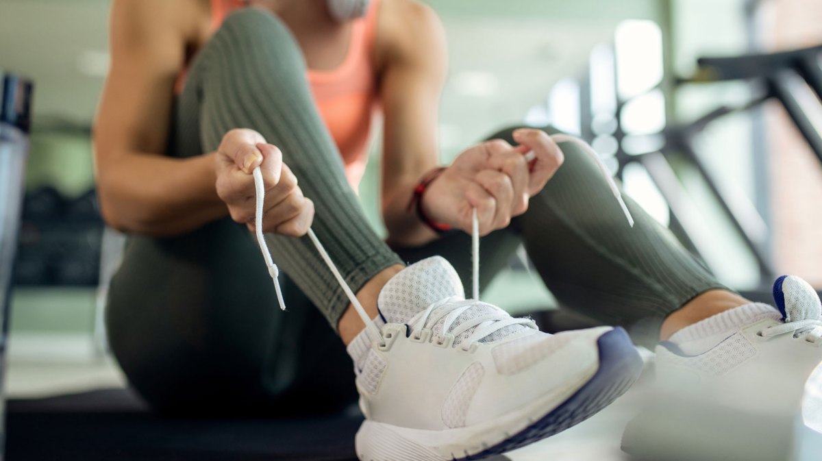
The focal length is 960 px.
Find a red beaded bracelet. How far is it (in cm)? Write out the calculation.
Location: (419, 201)
Endpoints: (426, 173), (431, 229)
Size in pixels = sqrt((431 - 426)^2 + (229 - 173)^2) = 56 px
Real size ≈ 5.5 cm
Distance = focal length * real size / size in pixels = 960 * 5.5 / 56 = 94.3 cm
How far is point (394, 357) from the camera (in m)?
0.717
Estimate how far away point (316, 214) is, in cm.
77.0
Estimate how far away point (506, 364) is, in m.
0.655
